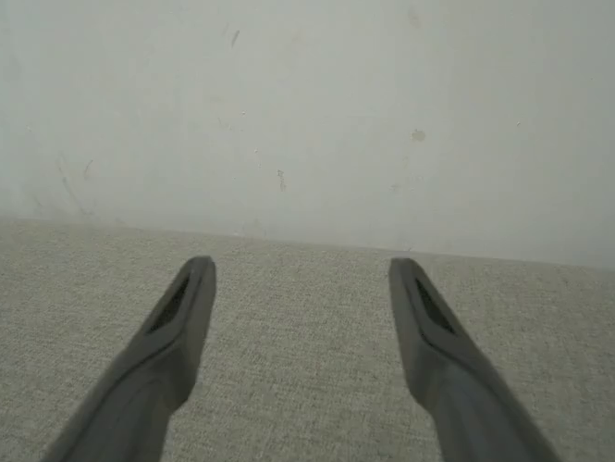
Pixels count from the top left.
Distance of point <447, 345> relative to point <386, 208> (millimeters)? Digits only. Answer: 336
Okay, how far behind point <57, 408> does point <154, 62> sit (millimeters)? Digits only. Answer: 211
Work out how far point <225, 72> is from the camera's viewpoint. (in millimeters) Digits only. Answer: 386
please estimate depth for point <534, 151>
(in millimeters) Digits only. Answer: 347
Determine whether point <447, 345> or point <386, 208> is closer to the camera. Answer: point <447, 345>
